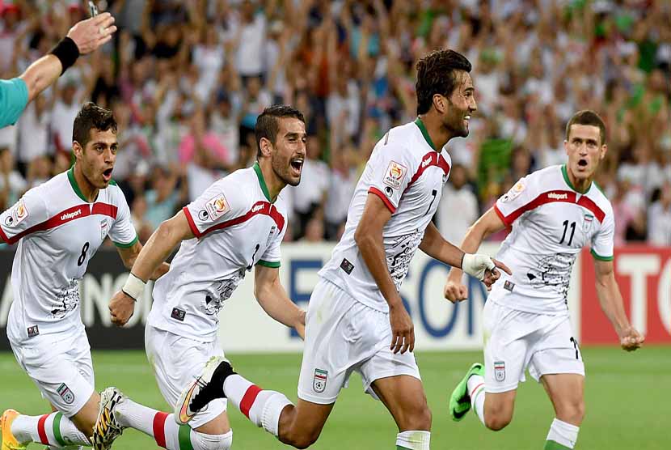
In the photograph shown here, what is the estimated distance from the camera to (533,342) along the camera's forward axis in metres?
15.8

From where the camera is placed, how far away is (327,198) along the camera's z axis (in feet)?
106

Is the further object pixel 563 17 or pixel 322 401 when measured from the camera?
pixel 563 17

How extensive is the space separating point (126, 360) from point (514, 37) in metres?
12.6

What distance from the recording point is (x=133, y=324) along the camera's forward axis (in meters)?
28.8

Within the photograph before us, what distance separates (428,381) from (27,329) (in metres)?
11.4

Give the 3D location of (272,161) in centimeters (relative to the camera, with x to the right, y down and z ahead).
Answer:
(-38, -38, 1390)

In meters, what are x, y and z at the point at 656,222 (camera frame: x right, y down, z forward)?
(4.77, -0.04, 34.22)

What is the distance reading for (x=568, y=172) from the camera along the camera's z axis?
16.0 m

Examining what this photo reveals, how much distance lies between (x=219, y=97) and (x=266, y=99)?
0.96 metres

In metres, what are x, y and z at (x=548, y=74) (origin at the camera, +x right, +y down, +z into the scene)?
(3.55, -2.50, 38.44)

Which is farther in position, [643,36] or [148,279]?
[643,36]

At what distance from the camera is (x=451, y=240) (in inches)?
1238

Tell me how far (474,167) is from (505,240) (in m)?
16.9

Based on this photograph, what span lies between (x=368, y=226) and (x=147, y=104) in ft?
65.8

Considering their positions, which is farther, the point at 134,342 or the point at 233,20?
the point at 233,20

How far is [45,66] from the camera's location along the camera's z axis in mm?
10820

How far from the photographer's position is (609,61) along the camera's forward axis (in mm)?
39687

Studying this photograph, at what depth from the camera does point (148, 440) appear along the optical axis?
1792cm

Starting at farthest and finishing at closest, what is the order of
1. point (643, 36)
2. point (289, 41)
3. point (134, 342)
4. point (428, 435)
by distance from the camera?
1. point (643, 36)
2. point (289, 41)
3. point (134, 342)
4. point (428, 435)

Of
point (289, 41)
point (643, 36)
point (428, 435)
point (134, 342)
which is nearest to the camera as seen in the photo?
point (428, 435)

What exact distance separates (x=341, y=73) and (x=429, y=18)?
4.29 metres

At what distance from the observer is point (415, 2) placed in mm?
38906
